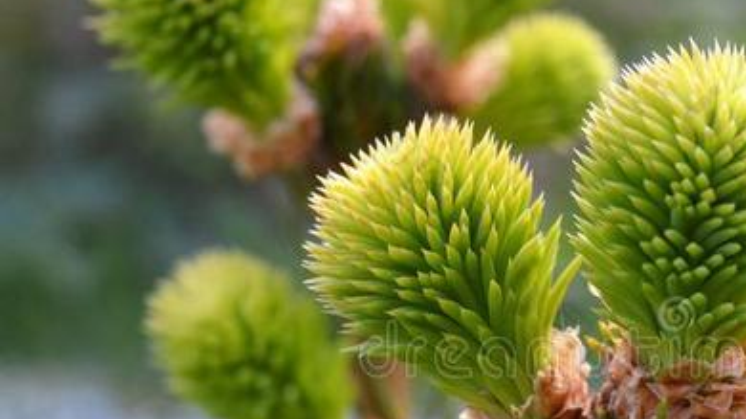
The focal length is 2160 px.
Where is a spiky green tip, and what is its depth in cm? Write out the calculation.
Position in the image: (701, 196)
Opposite edges: (666, 360), (727, 46)
Span in pixels = √((727 − 666)² + (360 − 46)²) = 320 px
True span ≈ 2.4 cm
Depth = focal length × true span / span in pixels = 2160 × 2.4 / 320 = 16.2 cm
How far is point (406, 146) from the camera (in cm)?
16.6
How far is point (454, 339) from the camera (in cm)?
17.1
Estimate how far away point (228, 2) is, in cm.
22.4
